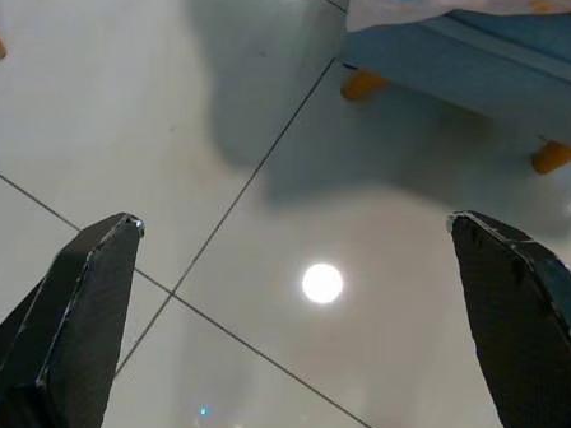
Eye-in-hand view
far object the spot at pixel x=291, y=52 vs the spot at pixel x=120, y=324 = spot at pixel x=291, y=52
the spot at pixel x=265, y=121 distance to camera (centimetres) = 87.9
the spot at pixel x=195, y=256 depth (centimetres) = 80.2
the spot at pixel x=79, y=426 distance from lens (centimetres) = 8.0
